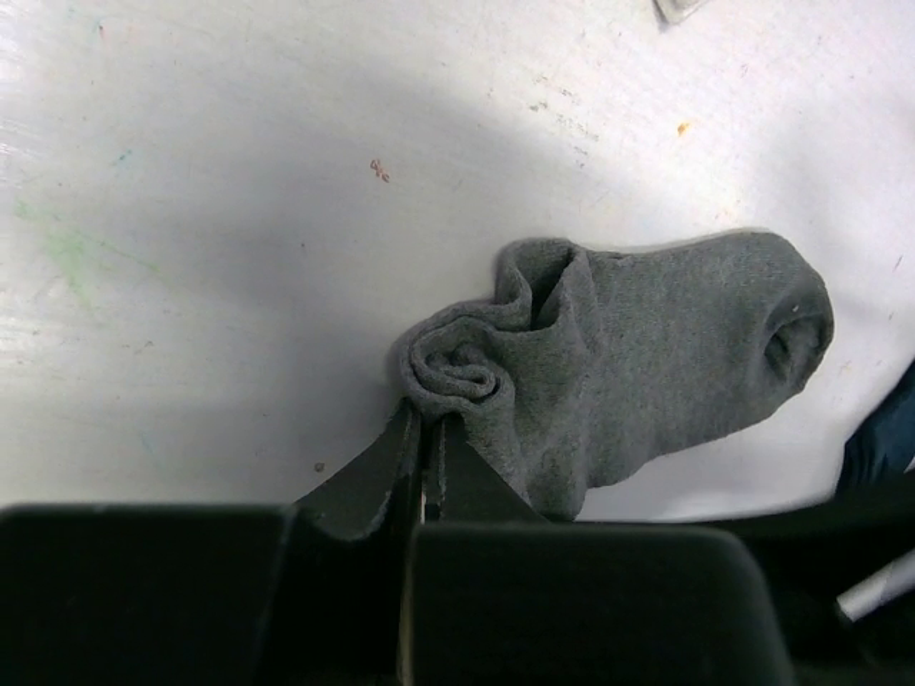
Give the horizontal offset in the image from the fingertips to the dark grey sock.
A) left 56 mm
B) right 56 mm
B
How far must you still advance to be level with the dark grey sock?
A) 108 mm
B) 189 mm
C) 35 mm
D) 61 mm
C
